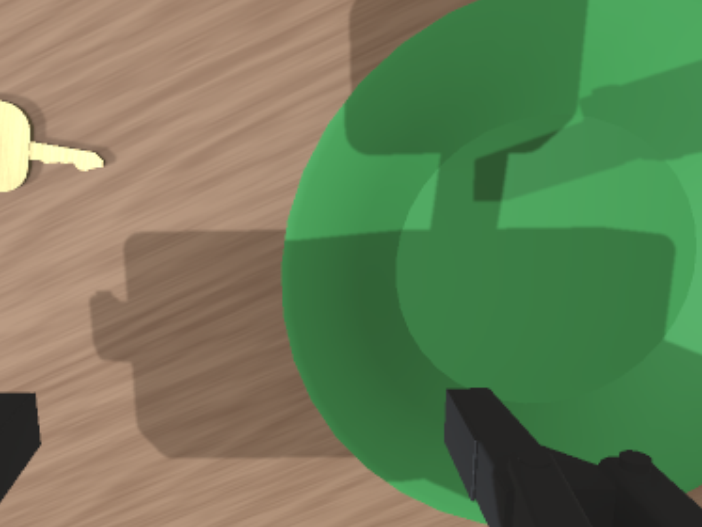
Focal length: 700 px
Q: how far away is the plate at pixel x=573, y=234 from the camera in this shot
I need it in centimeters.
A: 23.0 cm
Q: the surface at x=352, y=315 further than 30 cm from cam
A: no
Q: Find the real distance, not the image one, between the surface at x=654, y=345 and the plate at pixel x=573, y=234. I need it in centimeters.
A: 4.7 cm
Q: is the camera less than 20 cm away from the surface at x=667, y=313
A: no
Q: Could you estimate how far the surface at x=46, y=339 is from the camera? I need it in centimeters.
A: 22.7 cm
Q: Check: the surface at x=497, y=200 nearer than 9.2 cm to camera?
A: no
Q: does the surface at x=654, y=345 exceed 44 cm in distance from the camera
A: no
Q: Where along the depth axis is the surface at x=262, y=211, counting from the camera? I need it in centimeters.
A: 22.3 cm
